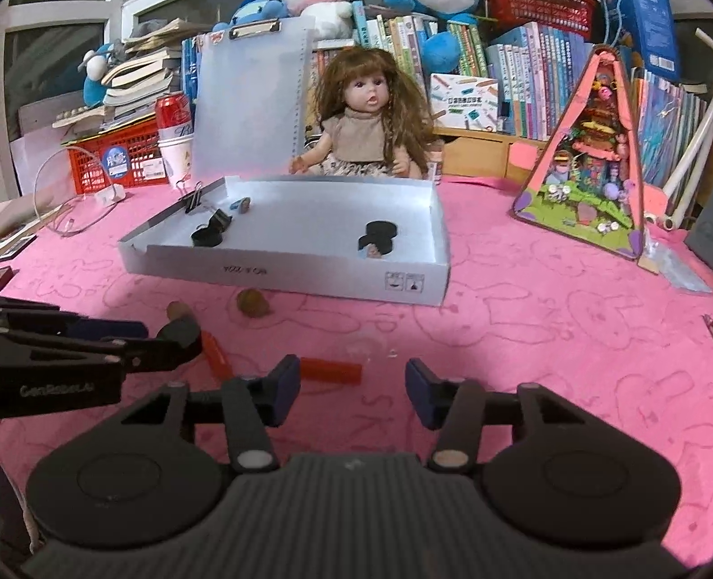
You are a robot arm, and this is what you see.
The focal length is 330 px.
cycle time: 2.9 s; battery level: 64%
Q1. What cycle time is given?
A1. The cycle time given is 2.9 s.

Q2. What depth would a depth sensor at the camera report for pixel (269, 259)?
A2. Approximately 24.0 centimetres.

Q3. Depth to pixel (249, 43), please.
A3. Somewhere near 45.4 centimetres.

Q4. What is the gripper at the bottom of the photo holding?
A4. Nothing, its jaws are open.

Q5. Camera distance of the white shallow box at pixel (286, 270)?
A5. 24.3 centimetres, roughly.

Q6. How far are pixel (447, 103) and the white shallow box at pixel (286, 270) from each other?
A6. About 43.6 centimetres.

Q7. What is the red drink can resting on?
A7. The red can is on top of a white cup.

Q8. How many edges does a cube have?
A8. A cube has 12 edges.

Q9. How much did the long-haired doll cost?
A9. Can't tell from the photo.

